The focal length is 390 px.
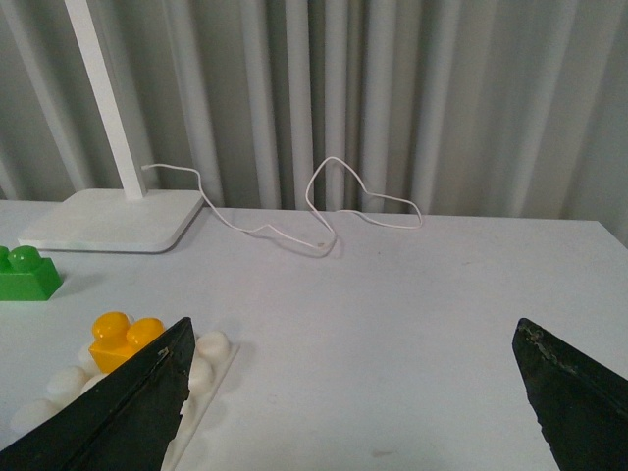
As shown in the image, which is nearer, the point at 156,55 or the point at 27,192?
the point at 156,55

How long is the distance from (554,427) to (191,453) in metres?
0.26

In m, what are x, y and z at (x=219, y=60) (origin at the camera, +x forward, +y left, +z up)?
(0.542, 0.133, 0.251)

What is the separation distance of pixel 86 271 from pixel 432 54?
1.643 ft

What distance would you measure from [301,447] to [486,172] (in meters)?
0.48

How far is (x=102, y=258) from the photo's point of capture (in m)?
0.48

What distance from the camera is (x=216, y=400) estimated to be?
308mm

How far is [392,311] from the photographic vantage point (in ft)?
1.29

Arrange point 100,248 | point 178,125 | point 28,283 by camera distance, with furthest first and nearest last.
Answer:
1. point 178,125
2. point 100,248
3. point 28,283

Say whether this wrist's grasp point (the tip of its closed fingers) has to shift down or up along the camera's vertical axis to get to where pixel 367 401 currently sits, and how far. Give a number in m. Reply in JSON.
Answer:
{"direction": "down", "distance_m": 0.105}

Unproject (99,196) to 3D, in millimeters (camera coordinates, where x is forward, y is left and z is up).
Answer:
(593, 329, 66)

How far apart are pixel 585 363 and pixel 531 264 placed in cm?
42.8

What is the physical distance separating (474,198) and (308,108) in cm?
28.9

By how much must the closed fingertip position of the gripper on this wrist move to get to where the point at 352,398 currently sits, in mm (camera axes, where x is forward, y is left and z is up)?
(209, -22, -104)

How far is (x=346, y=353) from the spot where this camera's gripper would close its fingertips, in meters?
0.26

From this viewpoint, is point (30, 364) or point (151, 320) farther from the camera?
point (30, 364)

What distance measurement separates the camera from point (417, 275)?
1.459ft

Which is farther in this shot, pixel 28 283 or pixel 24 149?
pixel 24 149

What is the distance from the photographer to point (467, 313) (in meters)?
0.39

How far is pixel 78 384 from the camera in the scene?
0.30m

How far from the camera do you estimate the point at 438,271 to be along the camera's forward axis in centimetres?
45.0

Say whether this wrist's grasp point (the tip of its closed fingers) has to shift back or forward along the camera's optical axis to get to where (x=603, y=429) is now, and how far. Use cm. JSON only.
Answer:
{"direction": "back", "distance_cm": 2.8}

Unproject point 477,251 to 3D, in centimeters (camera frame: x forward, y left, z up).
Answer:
(48.2, -20.2, -1.4)

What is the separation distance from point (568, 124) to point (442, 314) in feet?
1.10

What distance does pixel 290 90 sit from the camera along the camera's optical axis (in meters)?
0.52

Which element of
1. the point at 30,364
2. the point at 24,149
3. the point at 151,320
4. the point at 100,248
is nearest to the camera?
the point at 151,320

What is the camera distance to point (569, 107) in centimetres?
50.4
